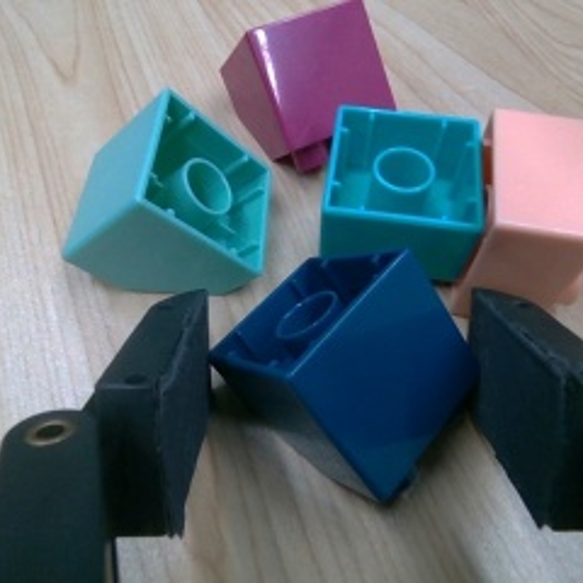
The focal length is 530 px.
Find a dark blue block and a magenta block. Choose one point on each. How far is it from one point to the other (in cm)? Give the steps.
Dark blue block: pixel (353, 365), depth: about 7.2 cm
Magenta block: pixel (304, 74), depth: about 12.4 cm
Gap across the image: about 6.2 cm
Depth gap = 12.4 - 7.2 = 5.2 cm
Total distance = sqrt(gap across the image^2 + depth gap^2) = sqrt(6.2^2 + 5.2^2) = 8.1 cm
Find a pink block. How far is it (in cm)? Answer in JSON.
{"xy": [540, 202], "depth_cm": 9.4}
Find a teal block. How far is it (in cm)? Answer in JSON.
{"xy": [402, 193], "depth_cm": 10.5}
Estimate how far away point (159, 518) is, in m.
0.066
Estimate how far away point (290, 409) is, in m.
0.074
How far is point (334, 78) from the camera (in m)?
0.127
